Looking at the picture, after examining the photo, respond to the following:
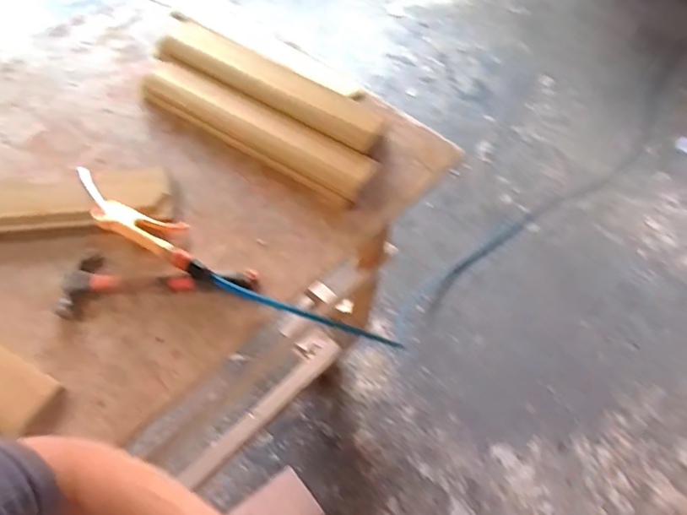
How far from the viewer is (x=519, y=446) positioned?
1507mm

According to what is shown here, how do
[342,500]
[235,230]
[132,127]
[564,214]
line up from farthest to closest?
[564,214], [342,500], [132,127], [235,230]

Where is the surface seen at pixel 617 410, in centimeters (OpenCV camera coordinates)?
(74.8, 41.8, 155.1)

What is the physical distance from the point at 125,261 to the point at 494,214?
1.369m

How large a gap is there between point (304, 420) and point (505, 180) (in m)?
1.164

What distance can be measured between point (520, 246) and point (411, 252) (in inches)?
14.42

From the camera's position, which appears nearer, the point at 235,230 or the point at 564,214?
the point at 235,230

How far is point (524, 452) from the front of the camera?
1495mm

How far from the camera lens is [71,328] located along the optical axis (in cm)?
78.8

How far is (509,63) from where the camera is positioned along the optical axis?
2.522 metres

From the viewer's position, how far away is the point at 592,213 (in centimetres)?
207.9

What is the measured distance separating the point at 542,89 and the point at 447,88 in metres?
0.411

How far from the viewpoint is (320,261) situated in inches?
33.92

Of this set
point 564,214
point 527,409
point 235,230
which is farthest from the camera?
point 564,214

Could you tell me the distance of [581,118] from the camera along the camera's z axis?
234.5 cm

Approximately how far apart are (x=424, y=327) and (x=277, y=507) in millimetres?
649

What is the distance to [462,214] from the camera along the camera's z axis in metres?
1.883

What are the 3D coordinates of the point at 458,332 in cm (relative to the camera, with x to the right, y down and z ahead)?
(36.0, 23.3, 177.5)

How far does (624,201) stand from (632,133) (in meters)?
0.477

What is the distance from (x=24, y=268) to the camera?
0.852m

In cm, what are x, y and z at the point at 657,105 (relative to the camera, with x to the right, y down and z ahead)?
(136.7, -66.2, 246.9)

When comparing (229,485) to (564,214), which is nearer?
(229,485)

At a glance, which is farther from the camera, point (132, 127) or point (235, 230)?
point (132, 127)
